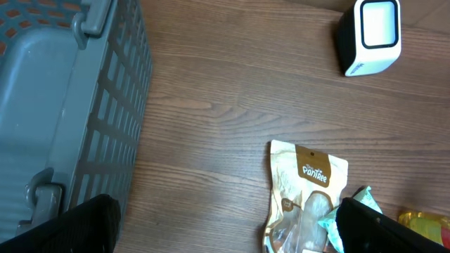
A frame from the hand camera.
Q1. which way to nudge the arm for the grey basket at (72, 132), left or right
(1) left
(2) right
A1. (1)

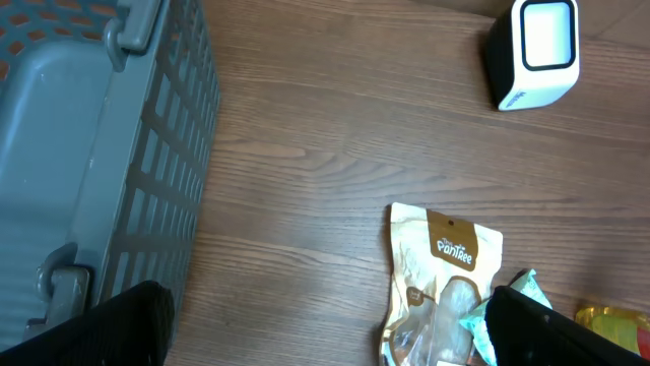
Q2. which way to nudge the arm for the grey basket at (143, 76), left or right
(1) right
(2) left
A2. (2)

